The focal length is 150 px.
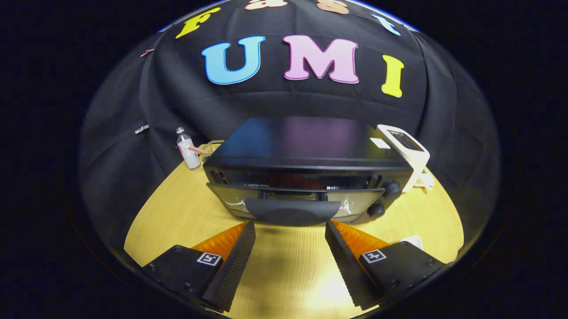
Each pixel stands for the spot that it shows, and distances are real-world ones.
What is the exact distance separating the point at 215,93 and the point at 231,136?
1.650 ft

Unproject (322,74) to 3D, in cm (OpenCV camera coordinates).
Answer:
(15.3, -46.5, 51.4)

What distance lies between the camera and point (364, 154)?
0.644ft

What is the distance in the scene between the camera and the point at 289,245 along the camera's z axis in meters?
0.25

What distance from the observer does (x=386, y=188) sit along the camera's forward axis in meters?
0.19

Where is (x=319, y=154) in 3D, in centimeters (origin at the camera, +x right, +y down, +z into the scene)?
(4.3, -1.7, 19.8)

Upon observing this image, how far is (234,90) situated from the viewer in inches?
21.96

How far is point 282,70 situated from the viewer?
50.9cm

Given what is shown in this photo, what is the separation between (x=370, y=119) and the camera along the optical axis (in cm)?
63.9

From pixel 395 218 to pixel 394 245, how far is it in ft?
0.99

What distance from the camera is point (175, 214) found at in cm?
30.7

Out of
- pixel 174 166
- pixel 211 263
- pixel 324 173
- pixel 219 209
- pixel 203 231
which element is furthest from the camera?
pixel 174 166

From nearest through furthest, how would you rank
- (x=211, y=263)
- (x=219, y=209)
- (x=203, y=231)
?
(x=211, y=263), (x=203, y=231), (x=219, y=209)

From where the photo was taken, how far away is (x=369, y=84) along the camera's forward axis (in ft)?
1.71

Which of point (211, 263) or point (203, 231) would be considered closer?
point (211, 263)

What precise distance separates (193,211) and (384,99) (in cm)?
97.0

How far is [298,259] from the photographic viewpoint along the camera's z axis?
0.22m

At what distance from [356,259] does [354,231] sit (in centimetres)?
4.7

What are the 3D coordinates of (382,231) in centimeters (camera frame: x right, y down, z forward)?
(21.9, 17.6, 25.3)

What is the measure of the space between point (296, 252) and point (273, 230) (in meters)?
0.07

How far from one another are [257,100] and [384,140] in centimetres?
56.7

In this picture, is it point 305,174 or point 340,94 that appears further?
point 340,94
